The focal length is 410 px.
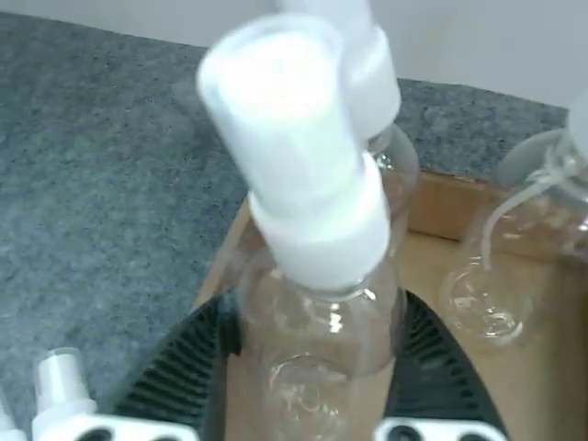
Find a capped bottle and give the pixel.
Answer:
(322, 303)

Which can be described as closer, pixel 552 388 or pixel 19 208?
pixel 552 388

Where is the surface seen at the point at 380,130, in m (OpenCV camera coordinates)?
(0.018, -0.021, 0.095)

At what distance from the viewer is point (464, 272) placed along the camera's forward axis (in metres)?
0.191

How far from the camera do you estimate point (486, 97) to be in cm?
25.1

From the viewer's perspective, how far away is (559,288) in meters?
0.185

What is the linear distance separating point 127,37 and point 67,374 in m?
0.249

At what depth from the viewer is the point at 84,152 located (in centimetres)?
24.8

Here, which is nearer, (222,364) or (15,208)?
(222,364)

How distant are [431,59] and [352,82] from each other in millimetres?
194

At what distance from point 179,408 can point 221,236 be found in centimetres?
13.7

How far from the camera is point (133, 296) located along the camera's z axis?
0.196 metres

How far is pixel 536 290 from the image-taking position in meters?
0.185

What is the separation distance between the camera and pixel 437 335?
0.099 m

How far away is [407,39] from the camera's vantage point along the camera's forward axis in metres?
0.247

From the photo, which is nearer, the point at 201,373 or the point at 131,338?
the point at 201,373

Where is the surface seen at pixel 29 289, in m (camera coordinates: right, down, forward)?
(-0.133, 0.033, 0.201)

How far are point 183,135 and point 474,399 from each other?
219mm
